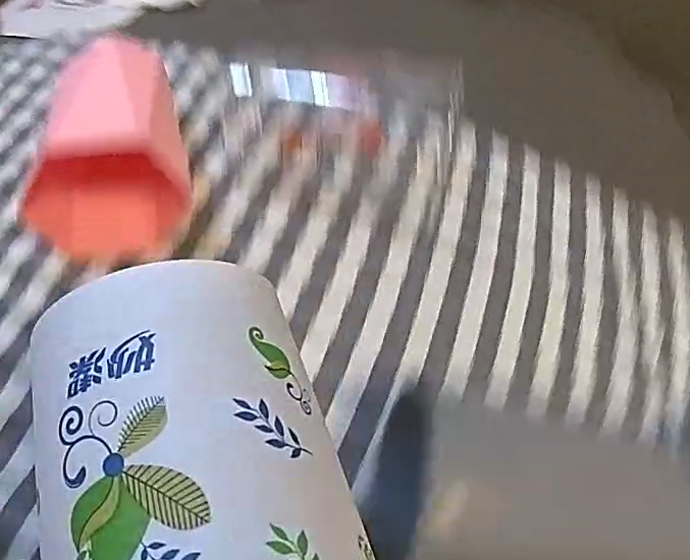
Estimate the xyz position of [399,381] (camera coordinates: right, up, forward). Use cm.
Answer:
(2.1, -3.9, 24.2)

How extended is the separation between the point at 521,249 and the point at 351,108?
0.107 meters

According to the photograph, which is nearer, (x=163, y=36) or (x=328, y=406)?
(x=328, y=406)

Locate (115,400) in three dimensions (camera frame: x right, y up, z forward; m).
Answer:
(-0.035, -0.018, 0.092)

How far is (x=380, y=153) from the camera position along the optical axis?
25.3 cm

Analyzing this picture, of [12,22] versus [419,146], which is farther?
[12,22]

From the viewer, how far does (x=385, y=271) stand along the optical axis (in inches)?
10.76

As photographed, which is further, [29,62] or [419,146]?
[29,62]

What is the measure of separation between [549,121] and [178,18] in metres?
0.473

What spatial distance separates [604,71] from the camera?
2.823ft

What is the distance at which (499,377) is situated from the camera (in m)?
0.252

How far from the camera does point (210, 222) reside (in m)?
0.274

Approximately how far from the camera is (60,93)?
0.240 metres

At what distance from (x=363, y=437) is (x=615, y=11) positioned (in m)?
0.930

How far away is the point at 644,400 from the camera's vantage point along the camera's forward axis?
10.21 inches

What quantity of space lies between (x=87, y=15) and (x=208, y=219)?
62.4 centimetres

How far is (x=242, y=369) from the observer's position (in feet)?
0.329
